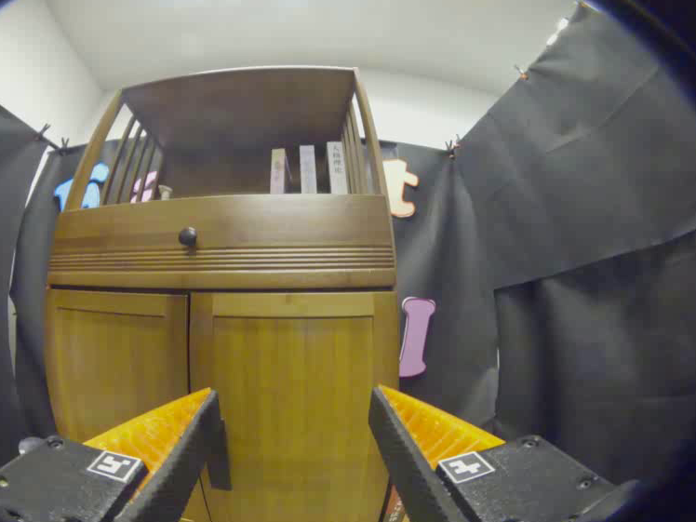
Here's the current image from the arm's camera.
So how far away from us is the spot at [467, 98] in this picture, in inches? 77.5 inches
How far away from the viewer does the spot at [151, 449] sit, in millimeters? 68 millimeters
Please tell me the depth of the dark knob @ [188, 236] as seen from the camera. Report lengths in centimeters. 37.5 centimeters
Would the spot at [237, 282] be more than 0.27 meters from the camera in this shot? yep
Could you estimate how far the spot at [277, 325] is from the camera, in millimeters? 377 millimeters
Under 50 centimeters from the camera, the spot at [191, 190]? nope
